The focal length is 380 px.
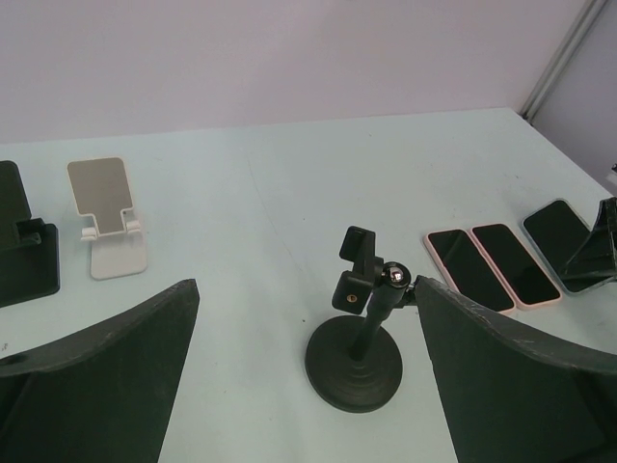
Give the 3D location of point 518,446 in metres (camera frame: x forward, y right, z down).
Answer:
(0.078, 0.043, 0.044)

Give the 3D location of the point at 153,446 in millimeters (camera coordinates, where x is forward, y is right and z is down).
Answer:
(108, -46, 61)

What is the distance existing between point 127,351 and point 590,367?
9.8 cm

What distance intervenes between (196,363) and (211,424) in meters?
0.068

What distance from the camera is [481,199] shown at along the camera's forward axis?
0.663m

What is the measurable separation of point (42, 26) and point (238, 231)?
1.252ft

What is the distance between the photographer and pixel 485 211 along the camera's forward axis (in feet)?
2.108

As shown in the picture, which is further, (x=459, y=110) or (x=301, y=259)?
(x=459, y=110)

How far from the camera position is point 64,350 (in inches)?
3.17

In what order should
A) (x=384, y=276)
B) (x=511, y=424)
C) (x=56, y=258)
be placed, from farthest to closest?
(x=56, y=258), (x=384, y=276), (x=511, y=424)

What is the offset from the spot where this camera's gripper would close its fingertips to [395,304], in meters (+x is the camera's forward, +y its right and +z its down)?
(0.176, 0.074, 0.042)

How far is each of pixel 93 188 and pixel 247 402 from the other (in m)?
0.302

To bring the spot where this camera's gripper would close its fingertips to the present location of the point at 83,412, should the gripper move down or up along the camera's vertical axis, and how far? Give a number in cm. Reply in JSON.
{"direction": "down", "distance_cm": 1.9}

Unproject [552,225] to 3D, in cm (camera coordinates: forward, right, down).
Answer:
(60.6, 39.1, -1.5)

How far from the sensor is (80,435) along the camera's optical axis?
75mm

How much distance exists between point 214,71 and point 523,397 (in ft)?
2.164

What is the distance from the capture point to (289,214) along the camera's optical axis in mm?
580

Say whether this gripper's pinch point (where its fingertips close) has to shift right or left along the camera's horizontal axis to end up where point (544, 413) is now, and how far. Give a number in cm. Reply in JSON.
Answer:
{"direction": "right", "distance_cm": 4.4}

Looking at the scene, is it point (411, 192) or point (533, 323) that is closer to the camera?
point (533, 323)

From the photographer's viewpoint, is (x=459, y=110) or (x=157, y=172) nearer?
(x=157, y=172)

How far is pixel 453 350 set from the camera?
11.2 cm

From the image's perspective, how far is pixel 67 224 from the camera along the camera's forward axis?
1.689ft

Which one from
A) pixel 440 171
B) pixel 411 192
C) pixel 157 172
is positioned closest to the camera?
pixel 157 172

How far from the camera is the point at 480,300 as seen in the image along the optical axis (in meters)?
0.507

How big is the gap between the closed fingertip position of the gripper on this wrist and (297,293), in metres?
0.344

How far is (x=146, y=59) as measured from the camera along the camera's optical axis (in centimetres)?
57.6

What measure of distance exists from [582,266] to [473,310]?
532 mm
